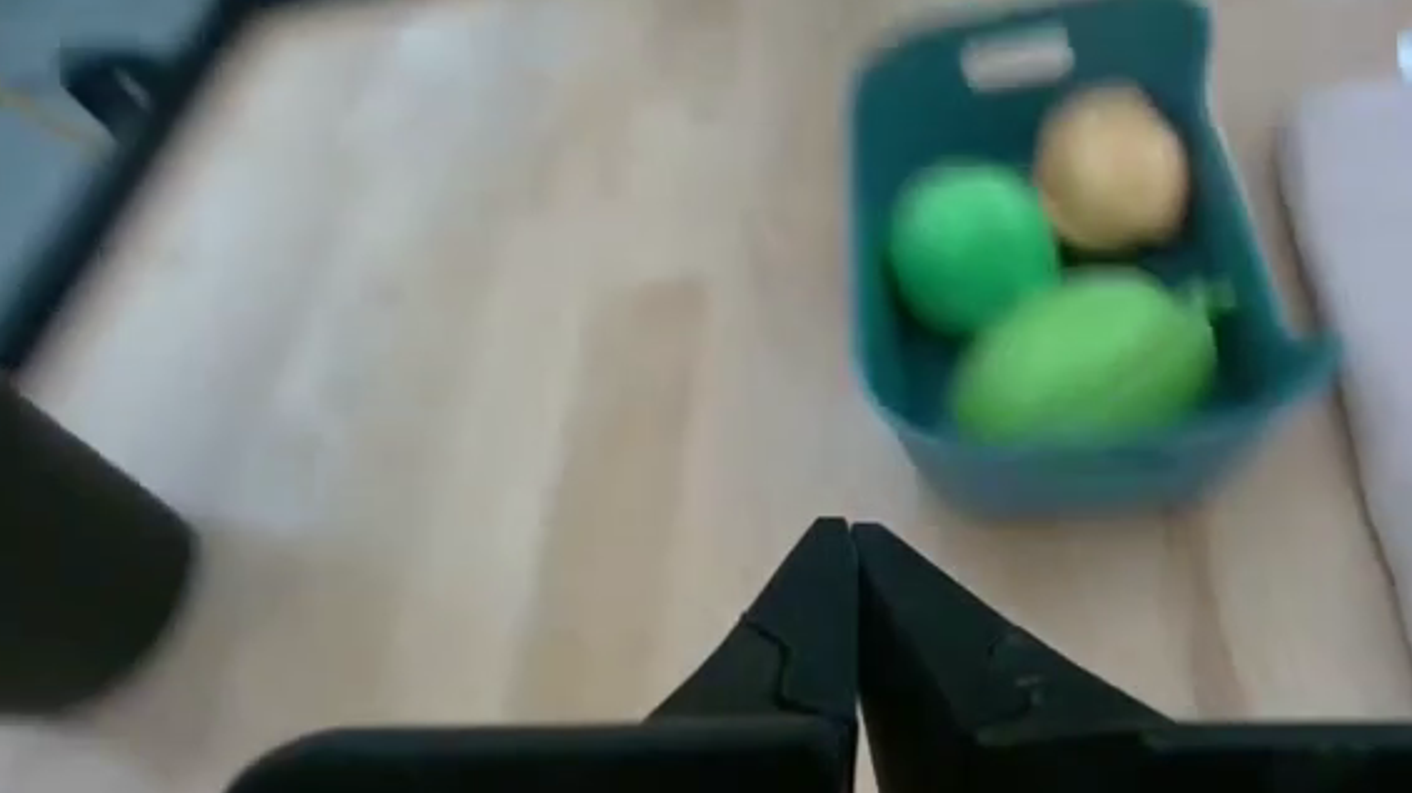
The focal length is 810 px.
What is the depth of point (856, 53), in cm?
32.6
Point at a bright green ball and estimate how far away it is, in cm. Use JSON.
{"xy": [969, 243], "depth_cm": 20.2}
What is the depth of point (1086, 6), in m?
0.222
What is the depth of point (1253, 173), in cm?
24.9
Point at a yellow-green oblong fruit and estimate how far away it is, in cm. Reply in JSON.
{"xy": [1086, 357], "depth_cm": 18.5}
